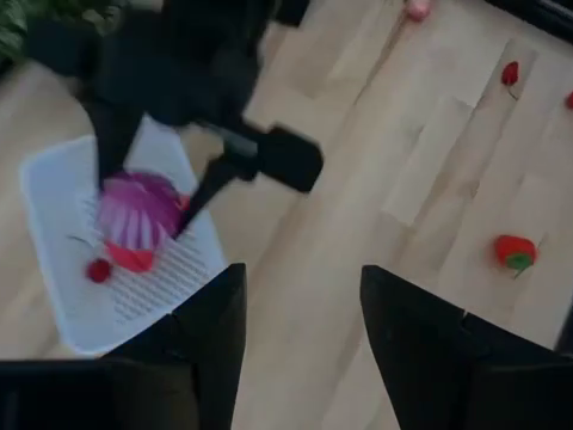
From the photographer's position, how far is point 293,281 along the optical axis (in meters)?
0.43

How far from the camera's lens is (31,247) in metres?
0.41

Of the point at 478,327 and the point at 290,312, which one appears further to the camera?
the point at 290,312

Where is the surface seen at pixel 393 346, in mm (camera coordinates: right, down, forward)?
(23, 29, 86)

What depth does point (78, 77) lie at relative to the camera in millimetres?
215

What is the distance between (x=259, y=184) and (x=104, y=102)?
245mm

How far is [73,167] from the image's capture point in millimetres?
421

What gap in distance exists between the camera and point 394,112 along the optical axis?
0.50 meters

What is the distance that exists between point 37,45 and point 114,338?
28.7 cm

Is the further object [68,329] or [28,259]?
[28,259]

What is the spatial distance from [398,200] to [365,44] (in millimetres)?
217

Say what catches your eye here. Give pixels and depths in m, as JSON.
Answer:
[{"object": "small red berry", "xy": [98, 271], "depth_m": 0.394}]

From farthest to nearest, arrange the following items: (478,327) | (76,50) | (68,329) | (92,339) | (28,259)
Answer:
(28,259)
(92,339)
(68,329)
(76,50)
(478,327)

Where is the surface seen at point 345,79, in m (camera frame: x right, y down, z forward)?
(0.075, -0.174, 0.503)

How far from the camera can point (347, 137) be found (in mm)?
481

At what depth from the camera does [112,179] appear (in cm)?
24.4

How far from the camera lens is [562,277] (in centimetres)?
46.5

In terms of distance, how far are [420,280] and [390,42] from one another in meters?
0.32
